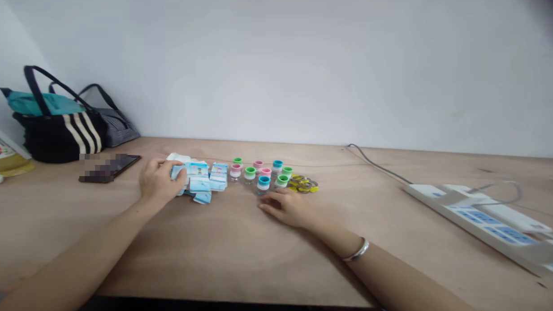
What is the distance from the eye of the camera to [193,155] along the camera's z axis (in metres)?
0.467

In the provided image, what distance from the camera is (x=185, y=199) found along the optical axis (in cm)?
30.2

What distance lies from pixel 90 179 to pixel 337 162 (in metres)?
0.815

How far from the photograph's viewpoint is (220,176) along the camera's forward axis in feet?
1.139

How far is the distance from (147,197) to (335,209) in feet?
1.360

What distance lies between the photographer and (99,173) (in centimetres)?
27.8

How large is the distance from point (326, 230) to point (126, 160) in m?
0.582

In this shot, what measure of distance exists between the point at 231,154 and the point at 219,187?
24.2cm

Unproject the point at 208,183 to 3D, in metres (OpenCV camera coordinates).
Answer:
(-0.154, 0.088, 0.306)

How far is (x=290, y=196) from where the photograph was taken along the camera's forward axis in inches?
12.17

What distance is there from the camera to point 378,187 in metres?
0.526

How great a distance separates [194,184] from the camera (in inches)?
11.17

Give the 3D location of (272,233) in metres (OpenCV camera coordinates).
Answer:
(-0.010, 0.196, 0.285)

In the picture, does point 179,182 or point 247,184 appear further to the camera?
point 247,184

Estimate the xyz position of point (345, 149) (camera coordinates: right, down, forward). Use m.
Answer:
(0.302, -0.038, 0.776)

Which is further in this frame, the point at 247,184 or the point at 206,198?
the point at 247,184

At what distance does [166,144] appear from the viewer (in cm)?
48.4

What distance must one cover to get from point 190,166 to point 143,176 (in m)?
0.119

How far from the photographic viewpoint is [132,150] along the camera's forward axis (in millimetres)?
410

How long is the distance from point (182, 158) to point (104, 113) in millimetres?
415
